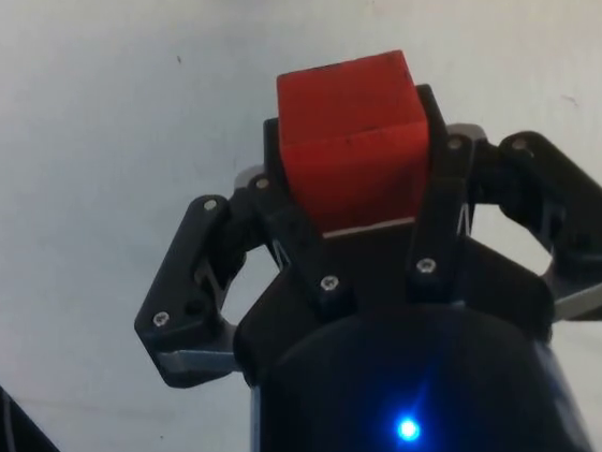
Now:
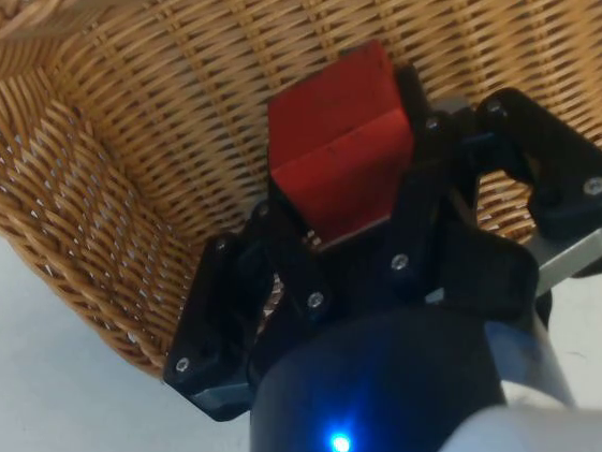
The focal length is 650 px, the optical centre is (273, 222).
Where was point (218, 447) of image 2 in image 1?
[214, 165]
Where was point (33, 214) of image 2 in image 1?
out of view
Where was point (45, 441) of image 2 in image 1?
[46, 122]
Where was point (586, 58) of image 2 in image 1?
out of view
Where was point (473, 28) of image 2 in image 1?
out of view
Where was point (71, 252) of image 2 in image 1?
out of view
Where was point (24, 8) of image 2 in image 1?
out of view
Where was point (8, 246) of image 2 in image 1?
out of view
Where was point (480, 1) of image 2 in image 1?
out of view
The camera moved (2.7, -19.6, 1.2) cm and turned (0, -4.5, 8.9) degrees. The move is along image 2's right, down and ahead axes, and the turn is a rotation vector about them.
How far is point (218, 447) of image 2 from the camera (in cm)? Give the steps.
Same point in image 1: (214, 165)
Lens distortion: small
Without the rotation = (214, 165) rotated by (0, 4.5, -8.9) degrees = (257, 171)
Shift in y = 171 - 447 = -276 px
Pixels from centre = 171 - 222 = -51 px
Depth = (focal length * move down - pixels from centre * move ahead) / shift = (650 * (-19.6) - (-51) * 1.2) / (-276) = (-12740 - (-61.2)) / (-276) = -12678.8 / (-276) = 45.9 cm
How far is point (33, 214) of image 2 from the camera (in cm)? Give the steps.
Same point in image 1: out of view, so can't triangulate
Depth by eye ≈ 25.0 cm
